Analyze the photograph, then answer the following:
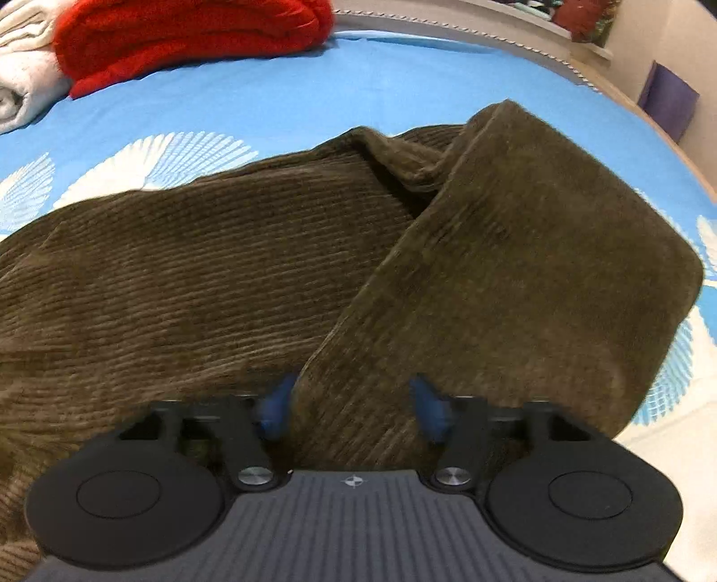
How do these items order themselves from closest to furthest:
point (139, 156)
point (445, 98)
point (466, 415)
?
point (466, 415)
point (139, 156)
point (445, 98)

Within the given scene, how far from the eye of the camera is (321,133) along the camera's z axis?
0.353 m

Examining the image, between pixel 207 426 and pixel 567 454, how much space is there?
87 mm

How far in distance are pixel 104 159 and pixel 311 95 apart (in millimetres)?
303

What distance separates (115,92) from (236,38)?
28.2 cm

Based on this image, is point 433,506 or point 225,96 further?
point 225,96

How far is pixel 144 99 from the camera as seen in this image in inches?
16.26

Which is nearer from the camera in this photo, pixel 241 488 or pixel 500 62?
pixel 241 488

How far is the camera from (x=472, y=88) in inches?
19.58

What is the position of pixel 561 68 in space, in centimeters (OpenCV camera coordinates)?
(68.3, -78.9, 77.4)

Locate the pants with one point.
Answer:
(201, 278)

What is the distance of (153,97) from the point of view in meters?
0.414

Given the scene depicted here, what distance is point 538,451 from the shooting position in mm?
60

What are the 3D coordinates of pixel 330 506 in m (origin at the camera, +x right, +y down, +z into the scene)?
(-0.005, 0.036, 0.050)

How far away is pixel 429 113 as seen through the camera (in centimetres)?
40.8

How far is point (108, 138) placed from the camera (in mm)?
343

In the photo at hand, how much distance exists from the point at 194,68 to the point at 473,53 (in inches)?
27.15

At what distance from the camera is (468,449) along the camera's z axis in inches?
2.61
